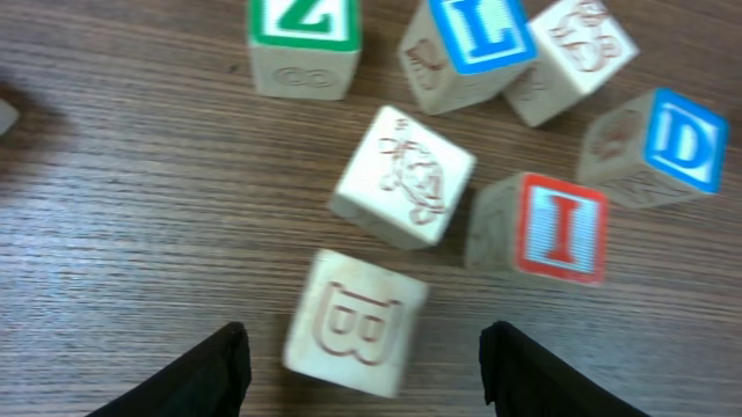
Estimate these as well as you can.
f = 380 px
Prompt: Using top-left origin pixel coordinates, which of the plain pale cube at 362,302 or the pale wooden cube at 400,187 has the maximum vertical coordinate?
A. the pale wooden cube B. the plain pale cube
Response: B. the plain pale cube

Prompt: Does the right side of the frame lie nearer to the red-lettered cube at 539,216 than the left side does?
A. no B. yes
Response: B. yes

Prompt: Splitting the photo into two halves along a vertical line through the gripper, is the red-lettered cube at 539,216 missing from the left or right part?
A. left B. right
Response: A. left

